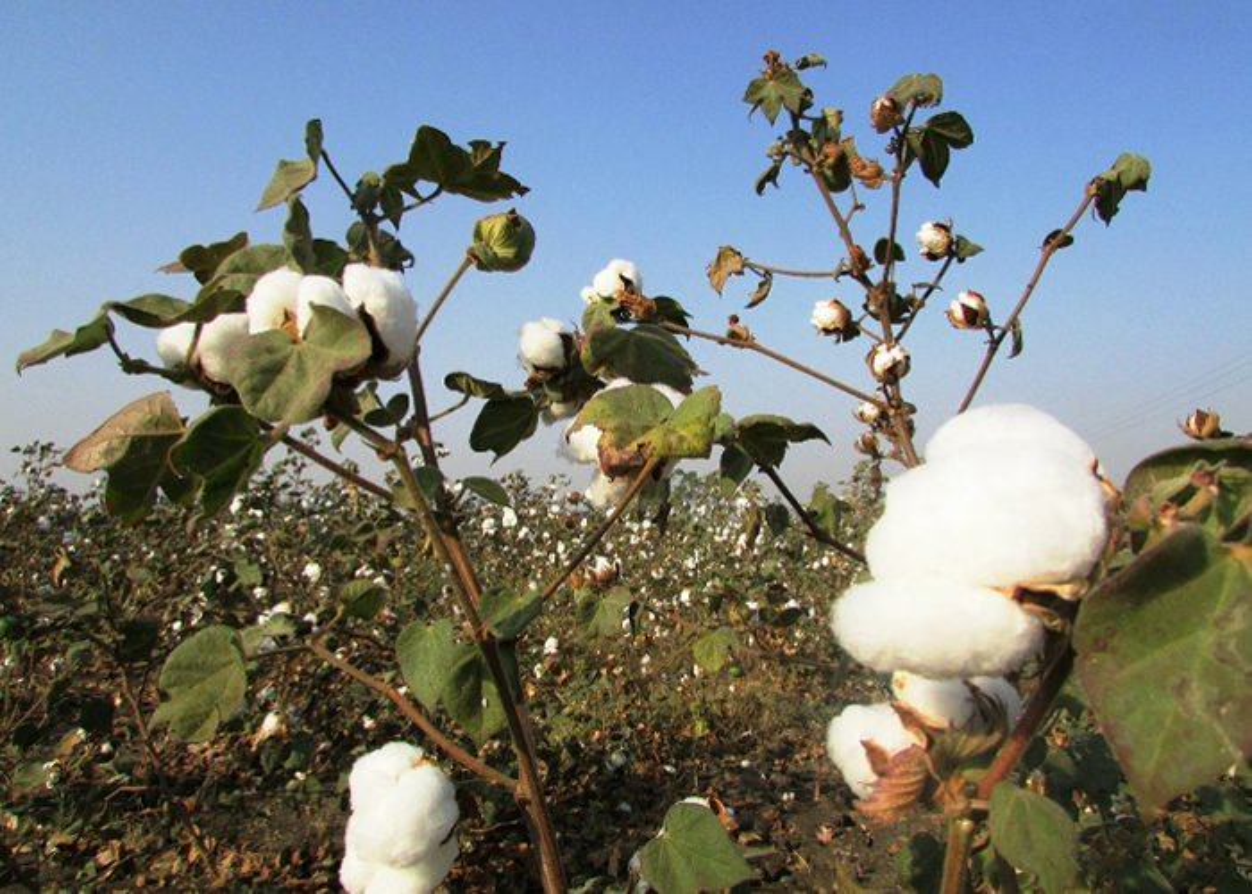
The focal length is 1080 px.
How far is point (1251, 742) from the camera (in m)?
0.305
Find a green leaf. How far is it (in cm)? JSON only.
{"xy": [297, 365], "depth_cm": 49.8}
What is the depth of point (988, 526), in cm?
37.0
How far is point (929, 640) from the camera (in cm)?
37.4
